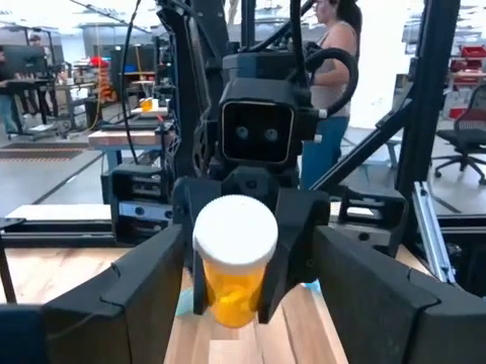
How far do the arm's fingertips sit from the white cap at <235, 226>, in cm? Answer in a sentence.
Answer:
Distance from the claw tips to the white cap at <235, 226> is estimated at 1.1 centimeters.
